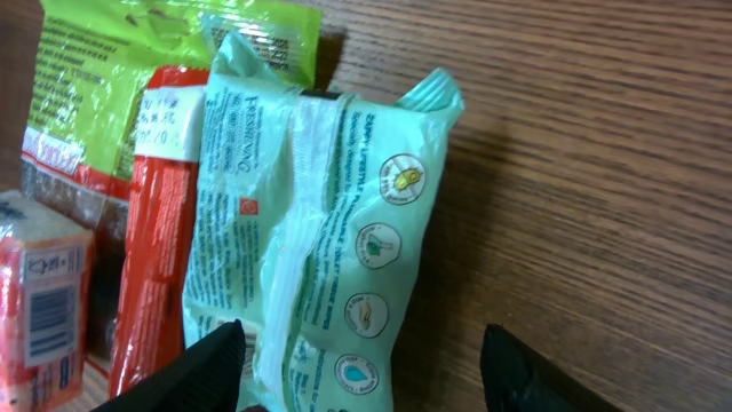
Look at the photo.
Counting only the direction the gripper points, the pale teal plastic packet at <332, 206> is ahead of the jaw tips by 0.015m.
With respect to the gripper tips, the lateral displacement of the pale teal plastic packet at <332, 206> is 0.008m left.
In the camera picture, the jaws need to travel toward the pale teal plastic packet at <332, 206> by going up.
